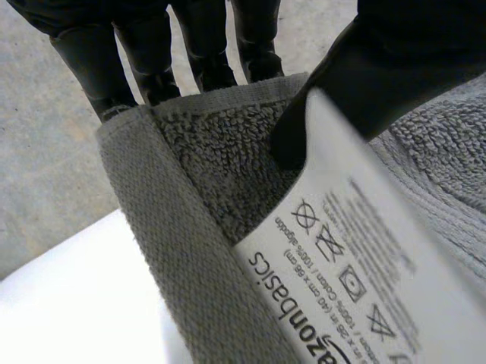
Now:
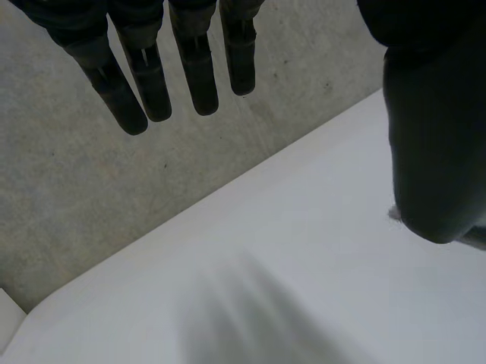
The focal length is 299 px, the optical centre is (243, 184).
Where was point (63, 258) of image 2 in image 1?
[32, 229]
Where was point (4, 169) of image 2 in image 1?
out of view
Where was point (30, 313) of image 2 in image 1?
out of view
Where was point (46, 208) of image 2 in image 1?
[10, 172]
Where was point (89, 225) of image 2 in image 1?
[62, 192]
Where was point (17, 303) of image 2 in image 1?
out of view
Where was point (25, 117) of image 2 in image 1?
out of view
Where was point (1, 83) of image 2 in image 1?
out of view
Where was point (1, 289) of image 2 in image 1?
out of view
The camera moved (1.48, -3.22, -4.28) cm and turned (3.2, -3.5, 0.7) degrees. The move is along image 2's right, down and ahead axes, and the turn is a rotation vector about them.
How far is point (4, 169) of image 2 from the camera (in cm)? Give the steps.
Same point in image 1: out of view, so can't triangulate
Depth ~ 51.4 cm
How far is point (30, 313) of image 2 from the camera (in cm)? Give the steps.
Same point in image 1: out of view, so can't triangulate
Depth ~ 53.4 cm
